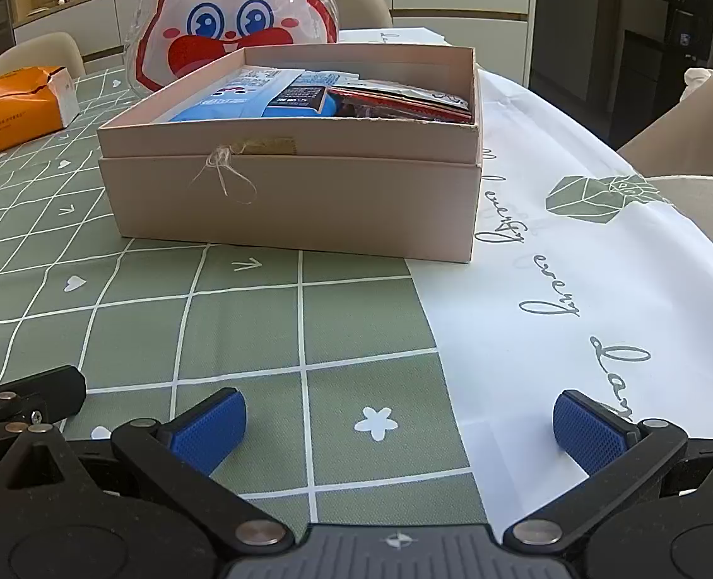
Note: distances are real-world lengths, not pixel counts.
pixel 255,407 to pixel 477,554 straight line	0.117m
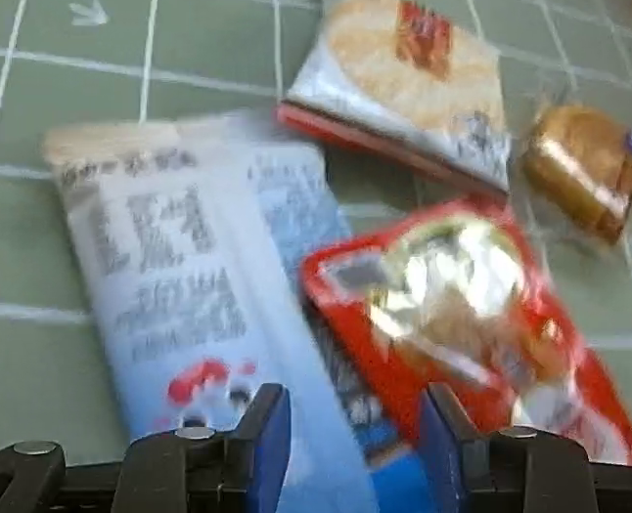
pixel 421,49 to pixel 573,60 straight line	0.117m
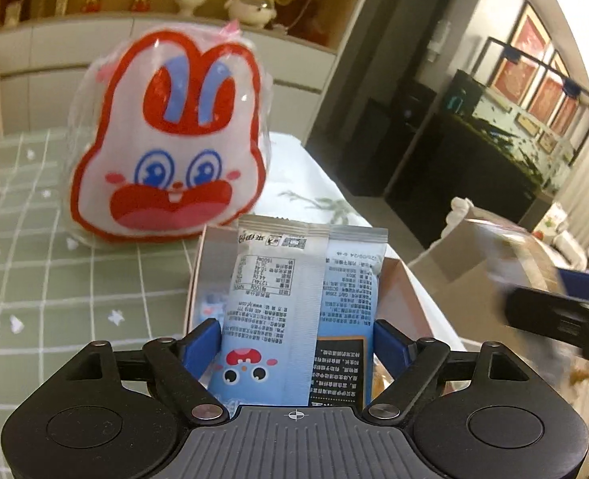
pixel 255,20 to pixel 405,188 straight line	1.681m
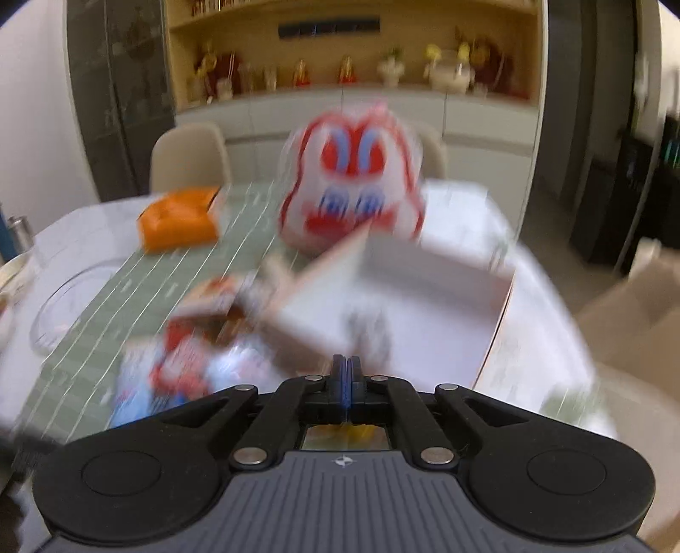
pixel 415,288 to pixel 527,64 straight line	1.340m
